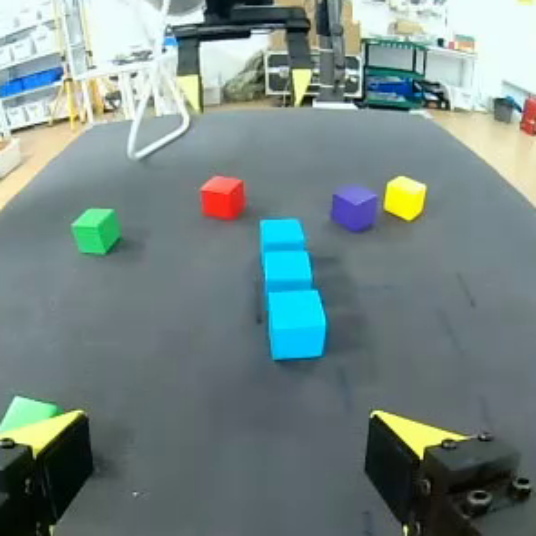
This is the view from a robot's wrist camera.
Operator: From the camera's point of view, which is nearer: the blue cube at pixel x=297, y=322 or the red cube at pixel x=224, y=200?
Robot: blue cube
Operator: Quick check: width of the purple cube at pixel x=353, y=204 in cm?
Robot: 4.2
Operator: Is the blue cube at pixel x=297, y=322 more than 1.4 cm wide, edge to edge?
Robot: Yep
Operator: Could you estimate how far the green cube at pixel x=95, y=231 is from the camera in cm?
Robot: 31.2
